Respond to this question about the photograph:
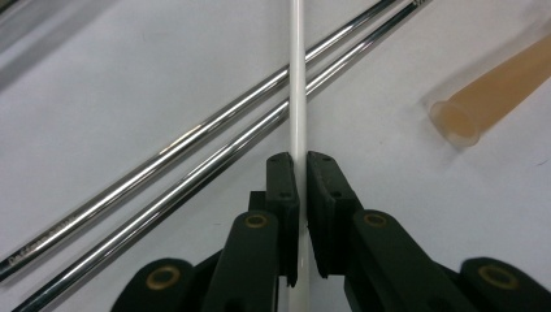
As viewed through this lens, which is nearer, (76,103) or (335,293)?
(335,293)

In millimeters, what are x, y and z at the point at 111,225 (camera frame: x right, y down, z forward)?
(-65, 27, 111)

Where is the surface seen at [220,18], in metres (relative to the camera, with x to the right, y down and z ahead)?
(-0.024, -0.060, 0.123)

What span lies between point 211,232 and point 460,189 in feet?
0.343

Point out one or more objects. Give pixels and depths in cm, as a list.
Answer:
- white chopstick (296, 78): 11.0 cm

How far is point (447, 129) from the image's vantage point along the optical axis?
114mm

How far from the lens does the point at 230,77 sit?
120 millimetres

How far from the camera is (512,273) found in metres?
0.055

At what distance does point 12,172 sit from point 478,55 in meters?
0.203

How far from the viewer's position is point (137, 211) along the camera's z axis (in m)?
0.112

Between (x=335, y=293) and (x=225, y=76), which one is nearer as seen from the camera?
(x=335, y=293)

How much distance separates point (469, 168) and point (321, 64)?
77 mm

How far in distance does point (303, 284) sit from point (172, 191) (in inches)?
2.42

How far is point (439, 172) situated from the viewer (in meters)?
0.118

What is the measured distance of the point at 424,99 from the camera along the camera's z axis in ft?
0.398

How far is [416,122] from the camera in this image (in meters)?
0.120

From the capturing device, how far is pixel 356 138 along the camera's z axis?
119 mm

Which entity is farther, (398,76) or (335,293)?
(398,76)
